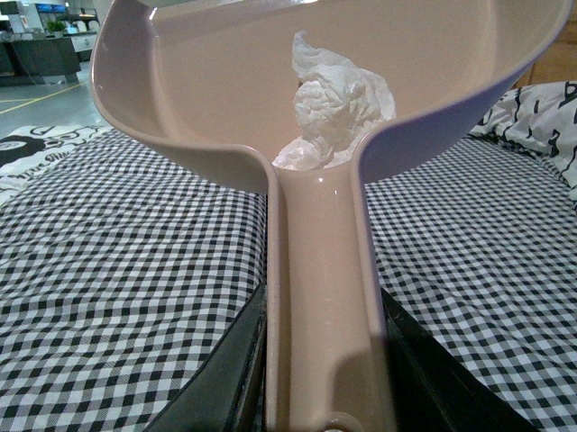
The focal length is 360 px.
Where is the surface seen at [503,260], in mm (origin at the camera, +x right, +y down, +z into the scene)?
(365, 67, 604)

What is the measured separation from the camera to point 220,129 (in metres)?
0.204

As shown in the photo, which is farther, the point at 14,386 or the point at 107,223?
the point at 107,223

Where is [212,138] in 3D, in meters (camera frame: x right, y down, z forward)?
(-0.043, -0.047, 0.203)

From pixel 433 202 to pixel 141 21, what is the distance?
0.724 m

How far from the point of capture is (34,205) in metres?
0.688

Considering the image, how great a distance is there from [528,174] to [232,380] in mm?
1068

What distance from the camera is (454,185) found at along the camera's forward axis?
34.42 inches

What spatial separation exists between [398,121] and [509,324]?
0.501 m

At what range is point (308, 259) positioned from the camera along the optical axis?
0.094 meters

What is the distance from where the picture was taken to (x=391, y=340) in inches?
2.98

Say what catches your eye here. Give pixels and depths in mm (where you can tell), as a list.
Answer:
- trash [336, 98]: 154 mm
- dustpan [298, 81]

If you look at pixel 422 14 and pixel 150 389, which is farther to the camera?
pixel 150 389

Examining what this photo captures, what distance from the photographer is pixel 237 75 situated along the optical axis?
8.36 inches

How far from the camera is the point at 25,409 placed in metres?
0.337

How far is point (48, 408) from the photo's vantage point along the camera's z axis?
33.8cm

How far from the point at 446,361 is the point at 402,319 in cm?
1.3

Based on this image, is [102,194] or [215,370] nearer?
[215,370]
